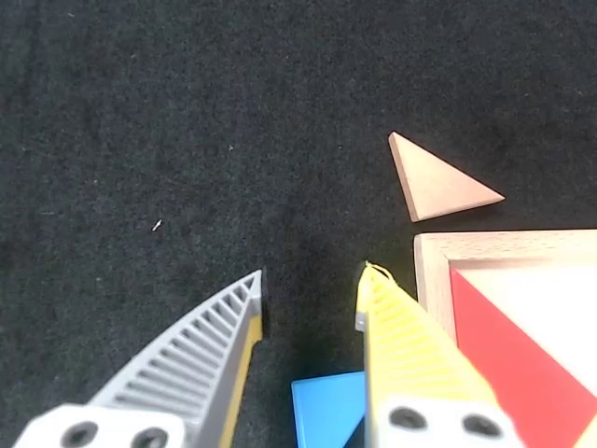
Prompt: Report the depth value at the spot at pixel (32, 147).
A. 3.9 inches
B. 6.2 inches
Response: B

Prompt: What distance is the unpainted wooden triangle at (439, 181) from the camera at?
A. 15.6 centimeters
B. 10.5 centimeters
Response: A

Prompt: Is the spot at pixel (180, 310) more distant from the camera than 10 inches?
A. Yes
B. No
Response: B

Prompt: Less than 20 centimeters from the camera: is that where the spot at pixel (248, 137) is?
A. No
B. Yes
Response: B

